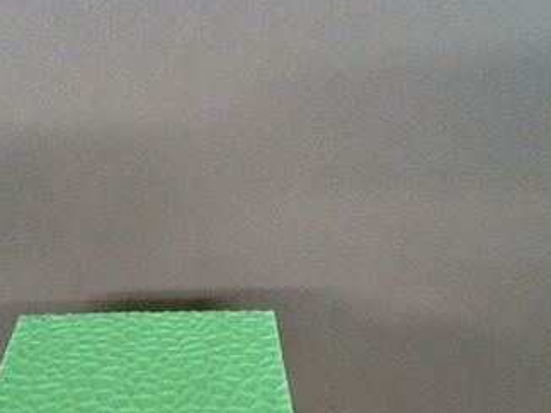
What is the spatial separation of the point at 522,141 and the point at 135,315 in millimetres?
107

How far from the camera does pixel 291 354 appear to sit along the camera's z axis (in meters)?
0.188

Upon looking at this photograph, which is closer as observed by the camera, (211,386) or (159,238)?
(211,386)

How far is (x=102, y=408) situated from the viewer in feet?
0.384

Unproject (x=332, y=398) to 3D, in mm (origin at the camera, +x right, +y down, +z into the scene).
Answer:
(17, 57, 193)

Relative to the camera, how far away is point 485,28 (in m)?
0.168

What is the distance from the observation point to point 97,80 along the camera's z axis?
0.529ft

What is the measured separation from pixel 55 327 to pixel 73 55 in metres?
0.066

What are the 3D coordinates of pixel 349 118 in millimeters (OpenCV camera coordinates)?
(18, -22, 171)

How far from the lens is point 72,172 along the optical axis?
167mm

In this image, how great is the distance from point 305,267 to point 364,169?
3.1cm

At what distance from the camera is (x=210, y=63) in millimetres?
163

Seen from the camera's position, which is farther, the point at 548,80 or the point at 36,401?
the point at 548,80

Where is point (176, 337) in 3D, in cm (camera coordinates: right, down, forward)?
(-2.2, 2.9, 14.1)

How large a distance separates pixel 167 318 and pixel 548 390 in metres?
0.119

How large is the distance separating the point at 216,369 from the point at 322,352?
2.48 inches

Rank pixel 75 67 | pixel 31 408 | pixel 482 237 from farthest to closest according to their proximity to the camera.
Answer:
1. pixel 482 237
2. pixel 75 67
3. pixel 31 408

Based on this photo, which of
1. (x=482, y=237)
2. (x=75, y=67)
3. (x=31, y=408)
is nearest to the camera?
(x=31, y=408)

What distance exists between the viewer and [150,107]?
0.164 m

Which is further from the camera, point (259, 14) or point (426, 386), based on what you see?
point (426, 386)

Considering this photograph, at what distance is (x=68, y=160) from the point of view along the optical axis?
6.53 inches

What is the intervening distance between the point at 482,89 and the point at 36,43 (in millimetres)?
110

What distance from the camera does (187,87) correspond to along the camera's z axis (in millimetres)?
164
